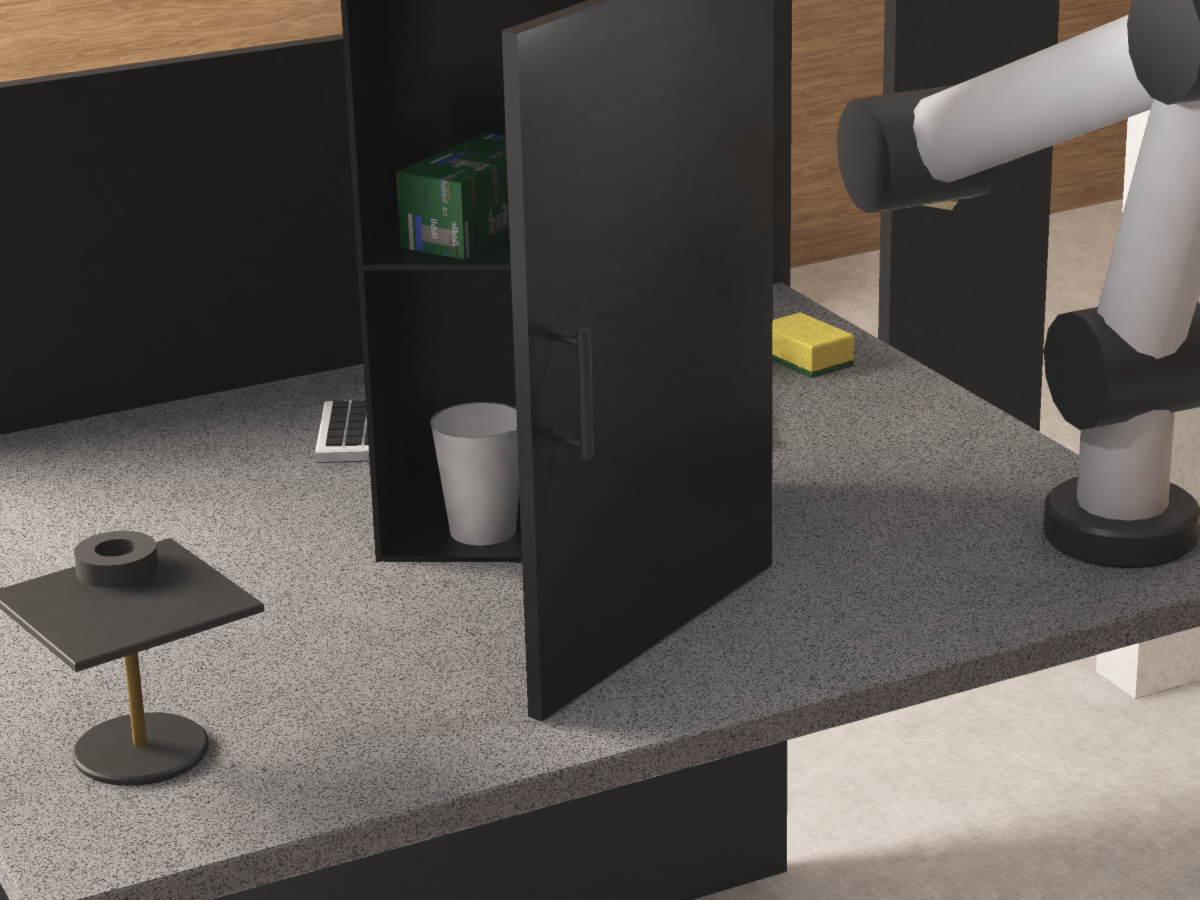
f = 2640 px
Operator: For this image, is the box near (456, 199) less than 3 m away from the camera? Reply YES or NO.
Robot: YES
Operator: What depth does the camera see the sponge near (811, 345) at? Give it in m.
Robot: about 2.75 m
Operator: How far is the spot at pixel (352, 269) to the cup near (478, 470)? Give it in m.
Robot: about 0.50 m
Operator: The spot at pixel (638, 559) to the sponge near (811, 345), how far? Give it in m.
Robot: about 0.65 m
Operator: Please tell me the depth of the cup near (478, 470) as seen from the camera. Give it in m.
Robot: about 2.35 m
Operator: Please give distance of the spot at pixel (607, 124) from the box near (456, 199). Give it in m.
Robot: about 0.29 m
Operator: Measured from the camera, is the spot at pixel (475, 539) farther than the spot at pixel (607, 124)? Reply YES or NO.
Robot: YES
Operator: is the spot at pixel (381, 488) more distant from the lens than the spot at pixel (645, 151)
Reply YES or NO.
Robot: YES
